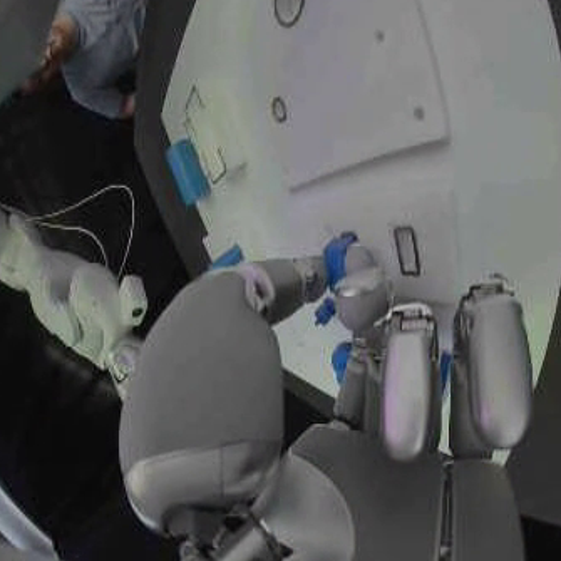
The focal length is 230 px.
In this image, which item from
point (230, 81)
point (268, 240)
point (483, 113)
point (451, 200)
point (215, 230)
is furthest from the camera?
point (215, 230)

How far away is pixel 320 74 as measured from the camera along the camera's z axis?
0.317 ft

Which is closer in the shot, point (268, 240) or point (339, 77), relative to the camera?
point (339, 77)

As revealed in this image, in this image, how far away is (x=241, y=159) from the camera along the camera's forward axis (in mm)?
182

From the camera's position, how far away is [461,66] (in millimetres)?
55

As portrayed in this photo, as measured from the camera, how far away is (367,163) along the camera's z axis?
0.354ft

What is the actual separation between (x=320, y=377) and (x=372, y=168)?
0.246m

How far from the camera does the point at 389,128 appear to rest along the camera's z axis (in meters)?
0.084

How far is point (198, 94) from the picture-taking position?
0.167 m

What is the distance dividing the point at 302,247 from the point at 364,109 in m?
0.097

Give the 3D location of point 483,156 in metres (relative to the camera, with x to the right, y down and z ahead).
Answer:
(0.080, -0.043, 0.063)

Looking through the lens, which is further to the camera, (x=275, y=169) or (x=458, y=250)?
(x=275, y=169)

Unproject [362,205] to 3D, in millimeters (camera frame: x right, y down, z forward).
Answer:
(43, -33, 115)

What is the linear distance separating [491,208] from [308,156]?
99mm

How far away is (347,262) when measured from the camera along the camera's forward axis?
0.120 m

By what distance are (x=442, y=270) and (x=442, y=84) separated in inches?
2.77

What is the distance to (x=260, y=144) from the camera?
0.525ft

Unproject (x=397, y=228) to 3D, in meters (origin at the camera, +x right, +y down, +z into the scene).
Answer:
(0.059, -0.022, 0.104)

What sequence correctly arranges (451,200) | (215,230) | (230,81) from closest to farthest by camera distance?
(451,200) < (230,81) < (215,230)

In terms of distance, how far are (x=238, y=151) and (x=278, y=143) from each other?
5.4cm

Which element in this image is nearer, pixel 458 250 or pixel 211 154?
pixel 458 250

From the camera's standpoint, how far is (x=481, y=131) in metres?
0.060

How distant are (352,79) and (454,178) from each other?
0.194ft
